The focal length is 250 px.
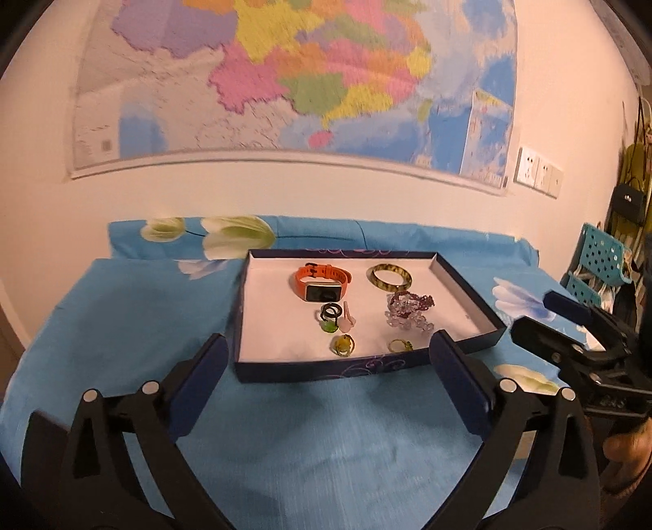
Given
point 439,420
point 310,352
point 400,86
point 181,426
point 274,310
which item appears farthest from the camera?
point 400,86

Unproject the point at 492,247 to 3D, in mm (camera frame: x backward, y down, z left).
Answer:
(-488, -35, -377)

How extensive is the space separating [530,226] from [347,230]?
53.5cm

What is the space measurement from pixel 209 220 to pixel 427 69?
17.67 inches

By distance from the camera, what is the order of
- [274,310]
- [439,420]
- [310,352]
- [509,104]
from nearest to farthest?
[439,420] → [310,352] → [274,310] → [509,104]

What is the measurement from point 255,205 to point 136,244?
0.760 ft

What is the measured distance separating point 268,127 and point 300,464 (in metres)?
0.405

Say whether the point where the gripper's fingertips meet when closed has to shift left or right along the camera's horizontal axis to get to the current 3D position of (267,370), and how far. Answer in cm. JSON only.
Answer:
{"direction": "left", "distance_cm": 4.8}

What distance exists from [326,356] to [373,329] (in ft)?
0.216

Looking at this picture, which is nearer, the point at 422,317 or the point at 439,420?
the point at 439,420

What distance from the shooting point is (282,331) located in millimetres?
247

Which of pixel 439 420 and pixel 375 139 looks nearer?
pixel 439 420

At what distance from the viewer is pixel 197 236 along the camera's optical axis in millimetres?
369

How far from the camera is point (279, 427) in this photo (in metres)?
0.159

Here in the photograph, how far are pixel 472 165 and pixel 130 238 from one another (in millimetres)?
660

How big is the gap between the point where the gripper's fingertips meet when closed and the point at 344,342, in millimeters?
114

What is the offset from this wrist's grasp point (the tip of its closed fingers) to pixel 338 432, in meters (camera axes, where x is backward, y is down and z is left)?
(-0.031, 0.096, -0.008)

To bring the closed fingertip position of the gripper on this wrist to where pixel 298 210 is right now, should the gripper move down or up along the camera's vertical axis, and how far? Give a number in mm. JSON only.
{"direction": "up", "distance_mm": 120}

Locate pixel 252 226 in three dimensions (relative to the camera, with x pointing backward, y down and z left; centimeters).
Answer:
(-38.6, -5.9, 12.1)

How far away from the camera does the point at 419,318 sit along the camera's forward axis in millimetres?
285

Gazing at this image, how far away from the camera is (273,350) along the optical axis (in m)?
0.225

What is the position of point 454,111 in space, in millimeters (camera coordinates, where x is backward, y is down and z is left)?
(-352, -273, -229)

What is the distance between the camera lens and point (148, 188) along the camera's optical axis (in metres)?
0.334

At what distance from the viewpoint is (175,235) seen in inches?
14.14

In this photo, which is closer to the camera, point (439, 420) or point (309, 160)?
point (439, 420)

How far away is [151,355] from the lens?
18.6cm

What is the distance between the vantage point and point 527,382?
196mm
